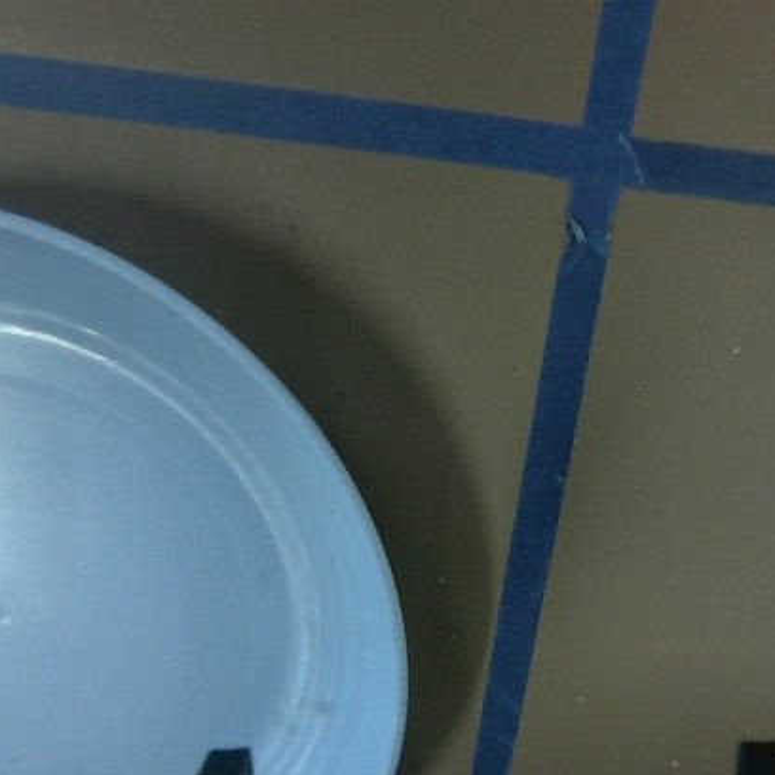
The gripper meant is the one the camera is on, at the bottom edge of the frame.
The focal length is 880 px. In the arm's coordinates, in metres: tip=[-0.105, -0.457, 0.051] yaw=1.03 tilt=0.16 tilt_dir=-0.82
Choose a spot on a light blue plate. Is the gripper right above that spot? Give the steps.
Light blue plate: pixel (103, 568)
Where the gripper would land: (484, 637)
Error right in the image ≈ -0.090 m
Error up in the image ≈ 0.020 m
Image right, in the arm's axes = (cos(yaw), sin(yaw)) = (cos(1.03), sin(1.03)) = (0.515, 0.857)
Image up, in the arm's axes = (-sin(yaw), cos(yaw)) = (-0.857, 0.515)
Move = error right × image right + error up × image up = -0.090 × (0.515, 0.857) + 0.020 × (-0.857, 0.515) = (-0.063, -0.067) m
New position = tip + move = (-0.105, -0.457) + (-0.063, -0.067) = (-0.168, -0.524) m
Length of the move = √((-0.063)² + (-0.067)²) = 0.092 m
Lined up (within 0.02 m)? 0.092 ≥ 0.02, so no
